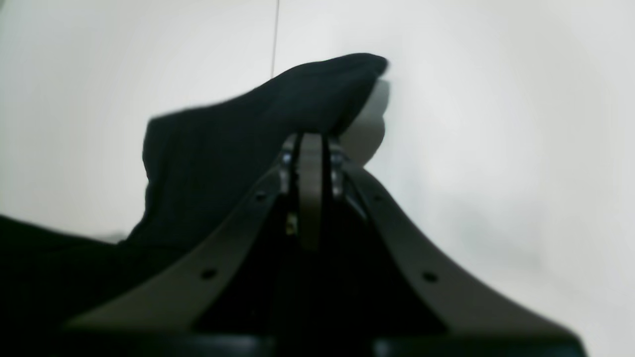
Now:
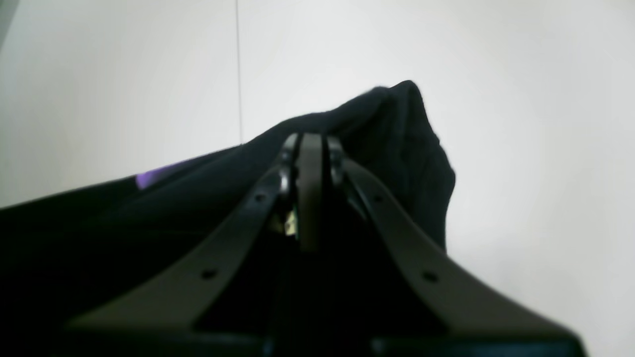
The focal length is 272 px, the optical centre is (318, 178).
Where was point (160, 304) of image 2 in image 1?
on the gripper
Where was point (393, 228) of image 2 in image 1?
on the gripper
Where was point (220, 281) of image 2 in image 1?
on the gripper
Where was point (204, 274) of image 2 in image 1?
on the gripper
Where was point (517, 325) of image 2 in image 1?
on the gripper
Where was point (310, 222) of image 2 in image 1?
on the gripper
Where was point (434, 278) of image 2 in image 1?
on the gripper
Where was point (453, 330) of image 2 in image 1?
on the gripper
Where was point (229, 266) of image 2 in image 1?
on the gripper
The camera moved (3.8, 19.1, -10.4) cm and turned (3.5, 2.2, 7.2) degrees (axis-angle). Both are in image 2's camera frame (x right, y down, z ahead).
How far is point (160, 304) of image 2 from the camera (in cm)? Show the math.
In image 1: it moves with the camera, so can't triangulate
Depth ~ 5.0 cm
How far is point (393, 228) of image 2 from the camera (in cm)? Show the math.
In image 1: it moves with the camera, so can't triangulate
Depth ~ 7.4 cm
